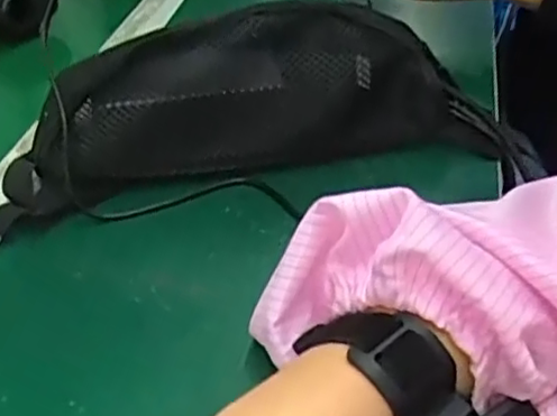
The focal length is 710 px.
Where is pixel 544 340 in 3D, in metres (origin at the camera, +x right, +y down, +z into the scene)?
(0.111, 0.056, 0.303)

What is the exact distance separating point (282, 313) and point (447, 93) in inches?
9.02

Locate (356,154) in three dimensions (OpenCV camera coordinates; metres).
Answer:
(0.053, -0.037, 0.490)

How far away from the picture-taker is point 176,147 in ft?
1.529

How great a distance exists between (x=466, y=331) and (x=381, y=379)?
1.68 inches

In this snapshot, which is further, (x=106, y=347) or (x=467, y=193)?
(x=467, y=193)

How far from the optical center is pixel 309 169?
481 millimetres

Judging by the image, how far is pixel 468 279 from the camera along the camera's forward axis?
0.284 meters

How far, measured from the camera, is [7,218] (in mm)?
432

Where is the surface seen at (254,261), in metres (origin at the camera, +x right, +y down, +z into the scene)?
(-0.014, 0.032, 0.420)

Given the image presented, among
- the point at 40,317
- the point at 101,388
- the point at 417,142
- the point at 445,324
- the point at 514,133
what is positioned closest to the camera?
the point at 445,324

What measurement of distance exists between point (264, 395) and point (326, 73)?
0.255 m

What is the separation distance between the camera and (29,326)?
0.378m

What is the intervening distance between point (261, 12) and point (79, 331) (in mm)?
221

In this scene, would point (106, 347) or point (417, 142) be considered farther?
point (417, 142)

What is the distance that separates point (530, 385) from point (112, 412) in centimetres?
18.8

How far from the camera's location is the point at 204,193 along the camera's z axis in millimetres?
471

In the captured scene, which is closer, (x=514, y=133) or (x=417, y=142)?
(x=417, y=142)

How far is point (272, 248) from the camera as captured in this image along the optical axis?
0.428 metres

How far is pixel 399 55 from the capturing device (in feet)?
1.555

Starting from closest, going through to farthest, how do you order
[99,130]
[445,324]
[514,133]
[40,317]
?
[445,324], [40,317], [99,130], [514,133]

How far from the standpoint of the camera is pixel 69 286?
1.321ft

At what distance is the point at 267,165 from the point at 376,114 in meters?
0.081
